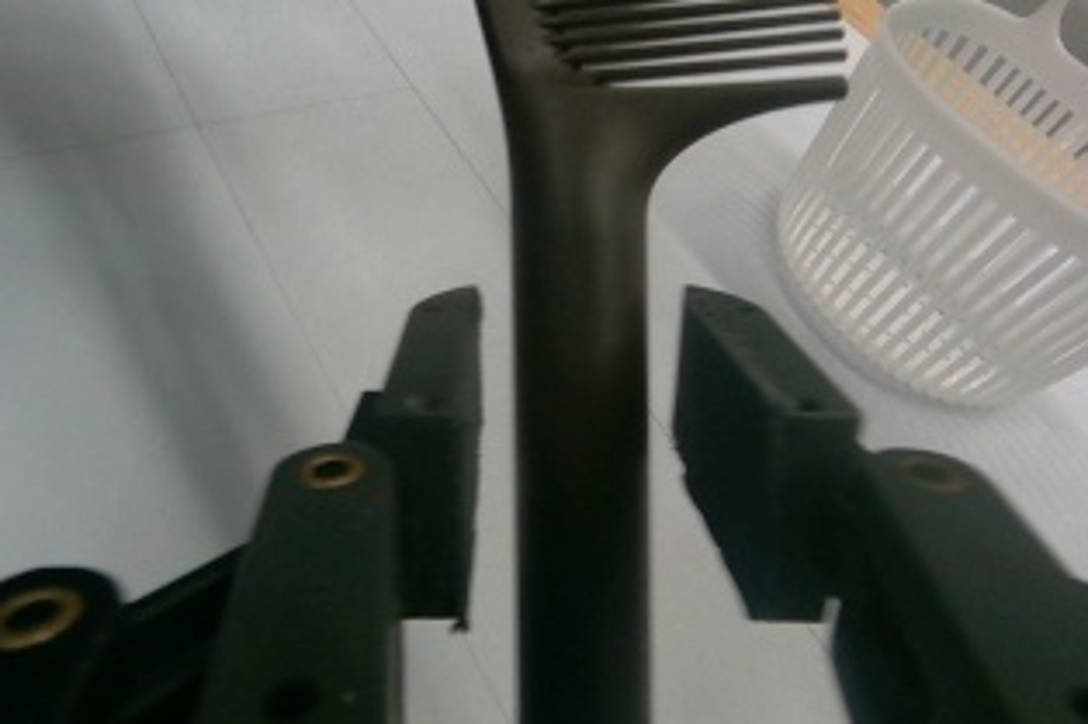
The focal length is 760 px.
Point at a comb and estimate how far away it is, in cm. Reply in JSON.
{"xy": [663, 29], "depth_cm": 9.2}
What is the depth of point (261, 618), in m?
0.053
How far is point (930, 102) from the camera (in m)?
0.233
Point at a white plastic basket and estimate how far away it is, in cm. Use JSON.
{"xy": [1010, 223], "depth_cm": 22.5}
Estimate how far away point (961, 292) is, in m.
0.247
